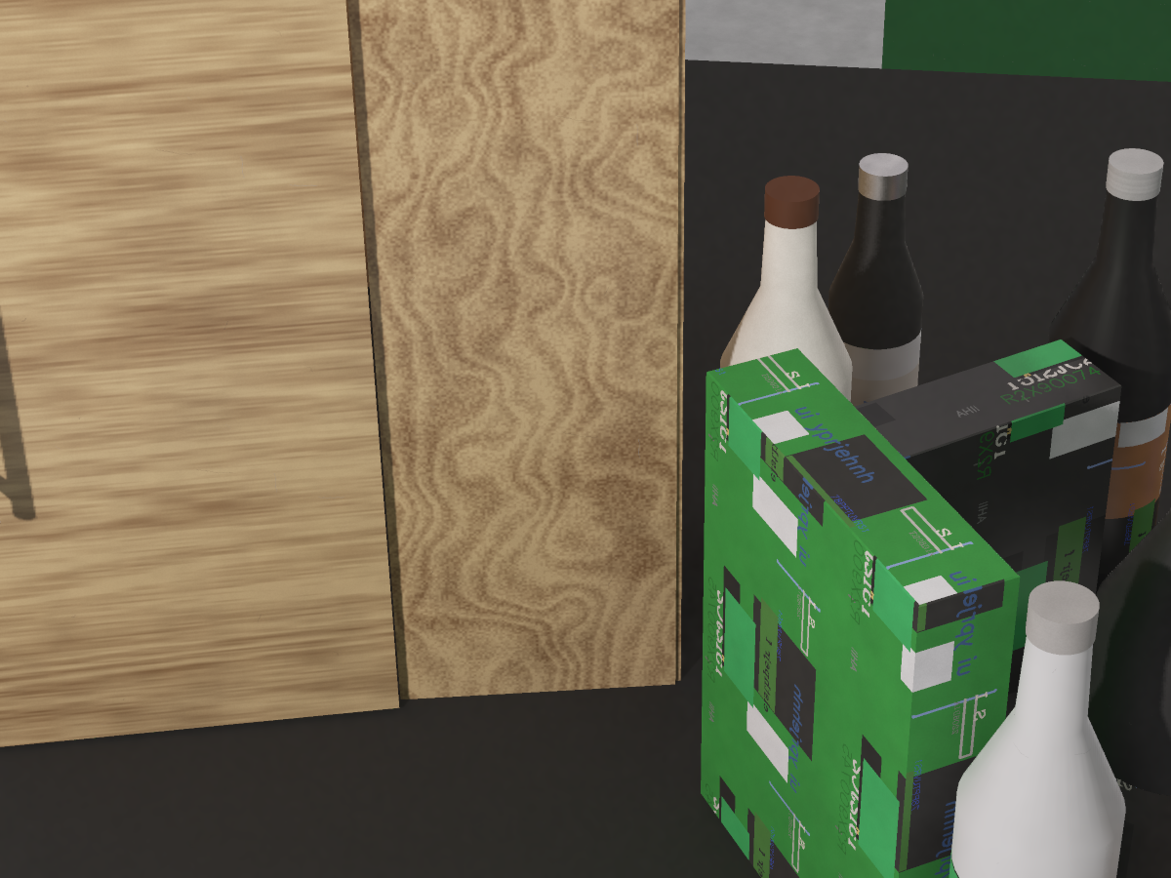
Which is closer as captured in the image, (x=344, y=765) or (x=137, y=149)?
(x=137, y=149)

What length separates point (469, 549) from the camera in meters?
1.441

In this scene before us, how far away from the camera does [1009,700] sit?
1.490m

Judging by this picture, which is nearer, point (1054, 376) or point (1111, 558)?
point (1054, 376)

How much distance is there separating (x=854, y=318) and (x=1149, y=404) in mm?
211

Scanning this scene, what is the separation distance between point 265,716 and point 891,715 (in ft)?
1.503

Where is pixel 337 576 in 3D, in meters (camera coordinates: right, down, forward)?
(-0.141, 0.078, 1.429)

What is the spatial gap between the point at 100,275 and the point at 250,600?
0.227 meters

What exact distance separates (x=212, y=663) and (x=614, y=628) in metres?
0.234

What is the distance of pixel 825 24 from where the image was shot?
13.975ft

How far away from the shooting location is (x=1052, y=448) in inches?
55.14

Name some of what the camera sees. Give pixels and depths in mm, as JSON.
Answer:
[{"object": "box", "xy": [838, 634], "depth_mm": 1195}]

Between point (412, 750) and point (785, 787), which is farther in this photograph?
point (412, 750)

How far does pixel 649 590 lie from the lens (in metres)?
1.466

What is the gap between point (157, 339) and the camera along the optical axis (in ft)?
4.352

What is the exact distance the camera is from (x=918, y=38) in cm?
332.4

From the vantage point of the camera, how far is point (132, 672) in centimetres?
144.8

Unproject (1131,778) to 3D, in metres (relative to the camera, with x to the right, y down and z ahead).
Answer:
(0.260, 0.162, 1.199)
